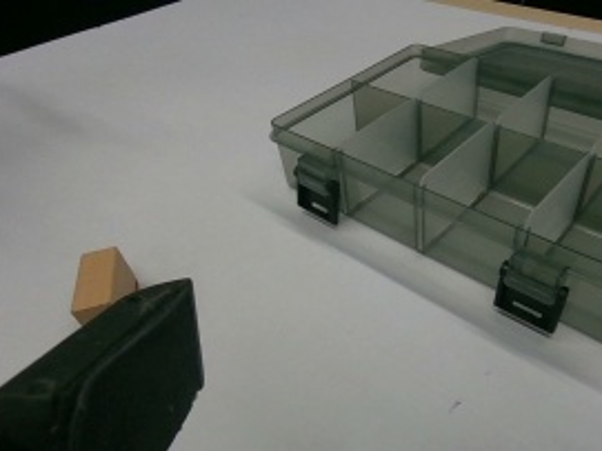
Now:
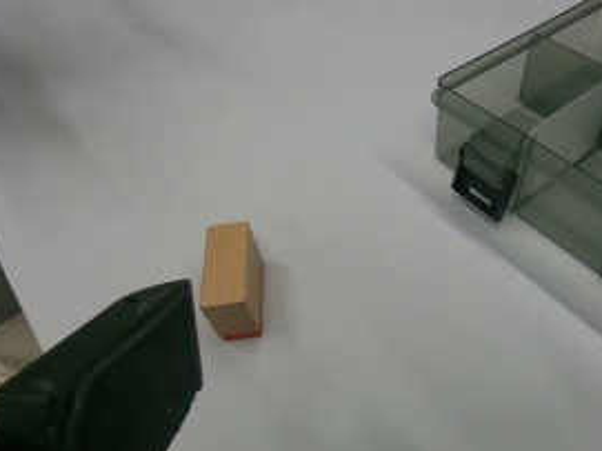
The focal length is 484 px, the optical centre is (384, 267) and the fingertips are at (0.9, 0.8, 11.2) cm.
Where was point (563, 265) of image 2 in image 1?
[390, 249]
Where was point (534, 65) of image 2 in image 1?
[360, 106]
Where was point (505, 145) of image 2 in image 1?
[323, 161]
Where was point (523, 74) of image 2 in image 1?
[354, 114]
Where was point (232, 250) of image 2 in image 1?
[102, 270]
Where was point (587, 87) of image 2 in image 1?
[386, 111]
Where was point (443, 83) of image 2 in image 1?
[276, 124]
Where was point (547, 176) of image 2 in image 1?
[374, 186]
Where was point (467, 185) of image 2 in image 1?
[310, 201]
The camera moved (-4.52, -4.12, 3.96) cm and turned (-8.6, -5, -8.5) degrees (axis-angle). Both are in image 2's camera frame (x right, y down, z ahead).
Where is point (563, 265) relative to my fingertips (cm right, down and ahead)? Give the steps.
Same point in image 1: (390, 249)
Lens distortion: small
With the camera's turn undone = (390, 249) rotated by (8.6, 5, 8.5) degrees = (441, 180)
Shift in x = 441 - 563 = -122 px
Pixels from centre = 441 - 384 = 57 px
Depth = (focal length * move right - pixels from centre * move ahead) / shift = (484 * (-4.52) - 57 * 3.96) / (-122) = (-2187.68 - 225.72) / (-122) = -2413.4 / (-122) = 19.8 cm
Right of the camera = (x - centre x) * depth / focal length = (563 - 384) * 19.8 / 484 = 7.3 cm
Down from the camera = (y - centre y) * depth / focal length = (265 - 267) * 19.8 / 484 = -0.1 cm
Offset = (right, down, depth) - fingertips = (7.3, -0.1, 19.8) - (0.9, 0.8, 11.2) = (6.4, -0.9, 8.6) cm
Would closing now pinch that exact spot? no
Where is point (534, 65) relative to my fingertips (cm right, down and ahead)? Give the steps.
Same point in image 1: (360, 106)
Lens distortion: small
With the camera's turn undone = (360, 106) rotated by (8.6, 5, 8.5) degrees = (433, 22)
Shift in x = 433 - 534 = -101 px
Pixels from centre = 433 - 384 = 49 px
Depth = (focal length * move right - pixels from centre * move ahead) / shift = (484 * (-4.52) - 49 * 3.96) / (-101) = (-2187.68 - 194.04) / (-101) = -2381.72 / (-101) = 23.6 cm
Right of the camera = (x - centre x) * depth / focal length = (534 - 384) * 23.6 / 484 = 7.3 cm
Down from the camera = (y - centre y) * depth / focal length = (65 - 267) * 23.6 / 484 = -9.8 cm
Offset = (right, down, depth) - fingertips = (7.3, -9.8, 23.6) - (0.9, 0.8, 11.2) = (6.4, -10.6, 12.4) cm
Would closing now pinch that exact spot? no
